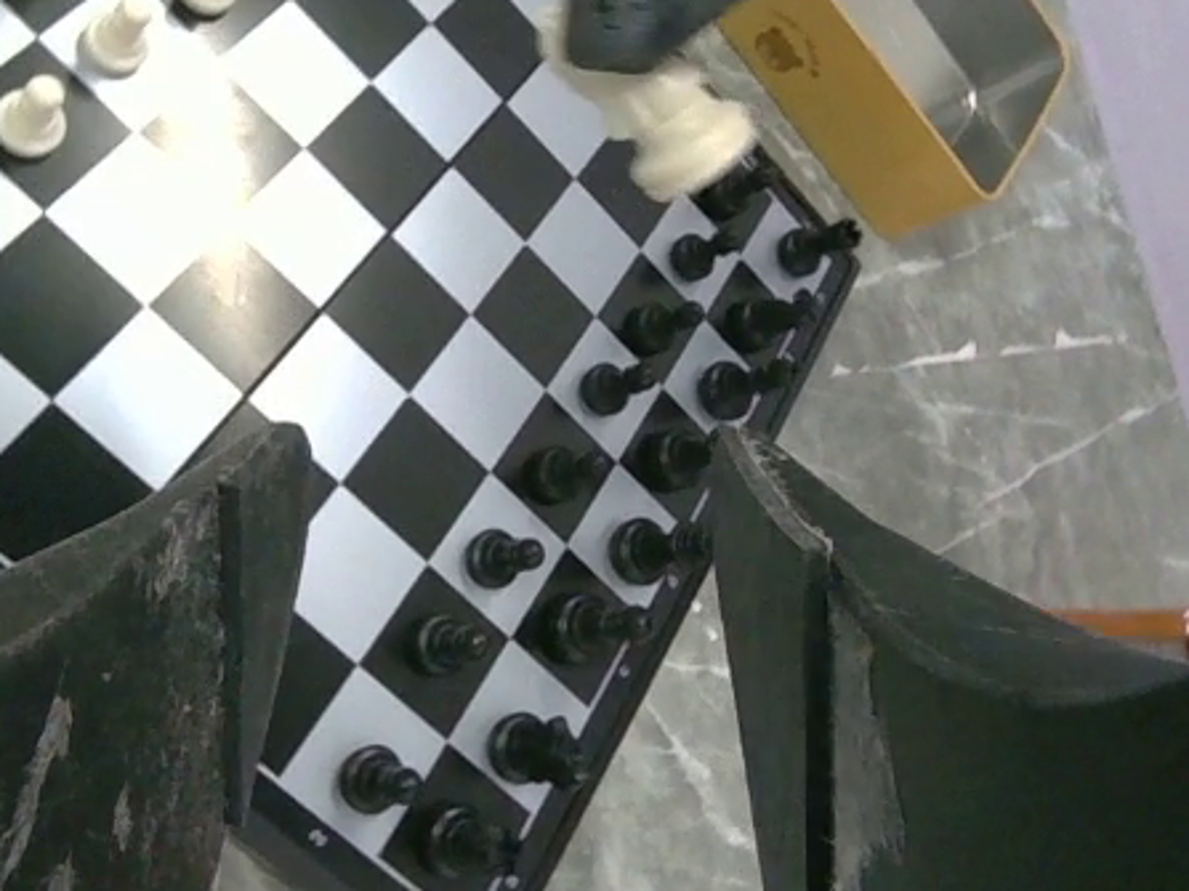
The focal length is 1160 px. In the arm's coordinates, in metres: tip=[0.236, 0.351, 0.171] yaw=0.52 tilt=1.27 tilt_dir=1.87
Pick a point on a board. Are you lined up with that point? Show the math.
Board: at (352, 256)
Spot straight below the gripper: (156, 564)
Offset right in the picture ≈ 0.042 m
Offset up in the picture ≈ 0.084 m
Picture right, in the arm's axes = (cos(yaw), sin(yaw)) = (cos(0.52), sin(0.52)) = (0.868, 0.497)
Picture up, in the arm's axes = (-sin(yaw), cos(yaw)) = (-0.497, 0.868)
Move = offset right × picture right + offset up × picture up = 0.042 × (0.868, 0.497) + 0.084 × (-0.497, 0.868) = (-0.005, 0.094) m
Target = tip + move = (0.236, 0.351) + (-0.005, 0.094) = (0.231, 0.445) m
Length of the move = √((-0.005)² + 0.094²) = 0.094 m
Lined up (within 0.02 m)? 0.094 ≥ 0.02, so no
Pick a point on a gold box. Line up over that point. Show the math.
Gold box: at (932, 3)
Spot straight below the gripper: (156, 564)
Offset right in the picture ≈ 0.314 m
Offset up in the picture ≈ 0.267 m
Picture right, in the arm's axes = (cos(yaw), sin(yaw)) = (cos(0.52), sin(0.52)) = (0.868, 0.497)
Picture up, in the arm's axes = (-sin(yaw), cos(yaw)) = (-0.497, 0.868)
Move = offset right × picture right + offset up × picture up = 0.314 × (0.868, 0.497) + 0.267 × (-0.497, 0.868) = (0.140, 0.388) m
Target = tip + move = (0.236, 0.351) + (0.140, 0.388) = (0.376, 0.739) m
Length of the move = √(0.140² + 0.388²) = 0.412 m
Lined up before moving (within 0.02 m)? 0.412 ≥ 0.02, so no
